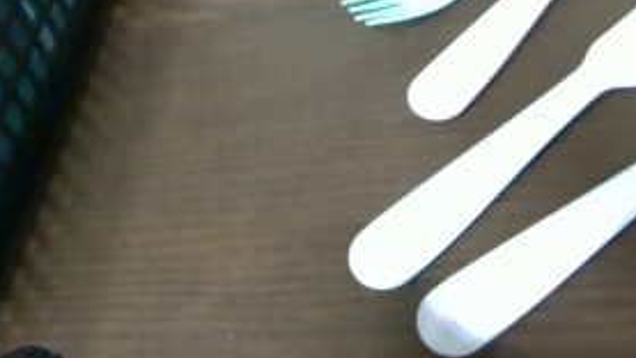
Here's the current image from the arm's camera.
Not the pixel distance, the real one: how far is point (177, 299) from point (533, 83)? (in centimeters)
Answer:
13.9 centimeters
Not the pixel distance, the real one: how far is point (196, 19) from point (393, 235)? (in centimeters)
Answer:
13.5 centimeters
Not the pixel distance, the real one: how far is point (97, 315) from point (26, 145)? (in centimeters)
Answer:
7.0 centimeters
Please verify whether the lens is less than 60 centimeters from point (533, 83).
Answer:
yes
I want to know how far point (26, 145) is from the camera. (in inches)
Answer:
10.7 inches
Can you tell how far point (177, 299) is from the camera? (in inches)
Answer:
9.4 inches
